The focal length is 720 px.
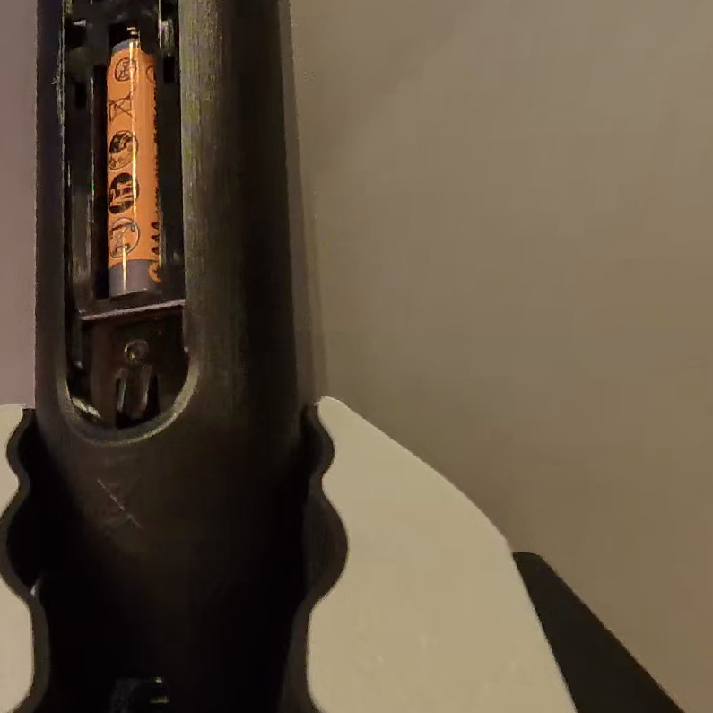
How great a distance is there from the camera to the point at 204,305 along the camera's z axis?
0.11m

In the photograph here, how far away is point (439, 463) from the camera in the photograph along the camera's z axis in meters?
0.15

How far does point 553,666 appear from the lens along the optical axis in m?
0.08

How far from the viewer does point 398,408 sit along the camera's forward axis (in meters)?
0.15

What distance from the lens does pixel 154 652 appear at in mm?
91

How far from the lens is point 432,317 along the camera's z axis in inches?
6.00

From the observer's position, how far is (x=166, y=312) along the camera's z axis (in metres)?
0.11
